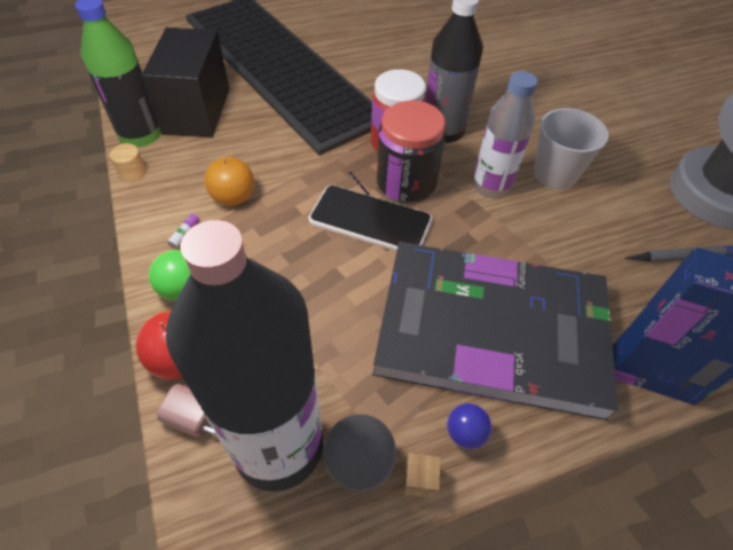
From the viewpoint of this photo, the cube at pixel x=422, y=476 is 479 mm away.
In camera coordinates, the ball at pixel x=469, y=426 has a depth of 494 mm.
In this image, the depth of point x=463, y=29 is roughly 662 mm.
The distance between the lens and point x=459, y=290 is 602 mm.
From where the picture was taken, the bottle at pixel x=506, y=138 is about 641 mm away.
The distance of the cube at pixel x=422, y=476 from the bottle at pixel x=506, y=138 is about 400 mm.
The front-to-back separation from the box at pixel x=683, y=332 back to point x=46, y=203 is 1342 mm.
